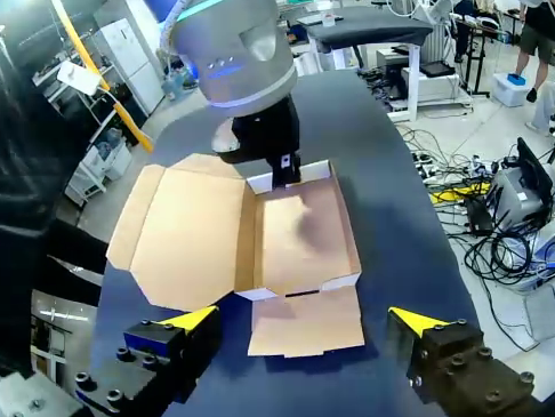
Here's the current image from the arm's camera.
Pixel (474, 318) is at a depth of 19.3 cm.
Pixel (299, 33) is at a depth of 333.5 cm.
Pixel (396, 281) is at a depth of 26.0 cm.
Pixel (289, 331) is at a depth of 26.2 cm.
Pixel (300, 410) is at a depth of 20.3 cm.
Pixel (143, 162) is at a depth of 245.9 cm.
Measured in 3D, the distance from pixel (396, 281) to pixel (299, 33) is 436.5 cm.
